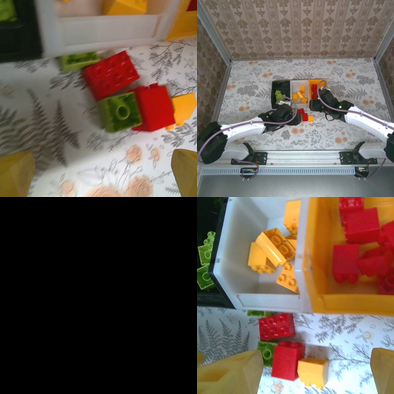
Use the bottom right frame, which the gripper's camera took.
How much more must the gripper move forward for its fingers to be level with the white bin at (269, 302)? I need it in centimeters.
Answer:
Looks like 12.1 centimeters.
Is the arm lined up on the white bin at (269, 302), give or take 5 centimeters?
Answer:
no
